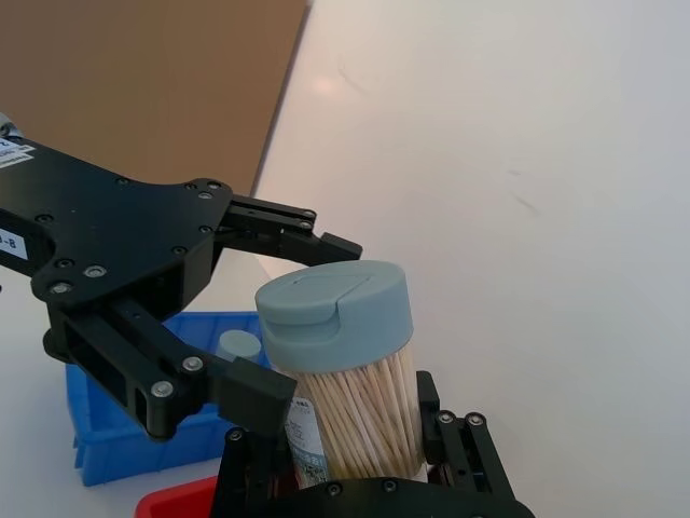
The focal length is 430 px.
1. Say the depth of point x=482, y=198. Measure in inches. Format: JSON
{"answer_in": 18.7}
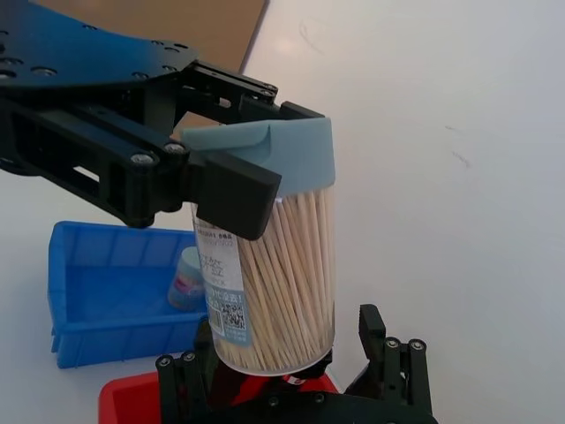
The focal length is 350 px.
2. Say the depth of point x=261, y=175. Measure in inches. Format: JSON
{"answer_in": 3.9}
